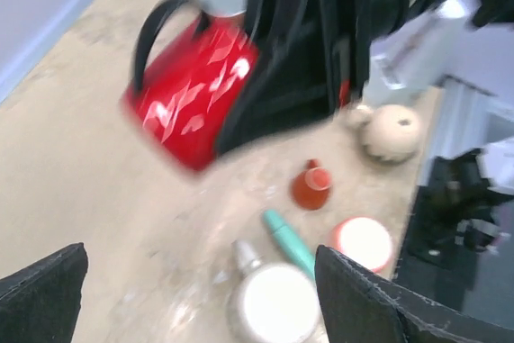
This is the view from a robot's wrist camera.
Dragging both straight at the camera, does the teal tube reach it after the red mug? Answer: yes
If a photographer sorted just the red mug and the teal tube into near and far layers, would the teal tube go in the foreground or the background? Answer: the background
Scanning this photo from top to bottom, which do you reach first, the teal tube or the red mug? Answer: the red mug
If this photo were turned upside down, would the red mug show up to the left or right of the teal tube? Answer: right
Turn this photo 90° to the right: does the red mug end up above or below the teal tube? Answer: above
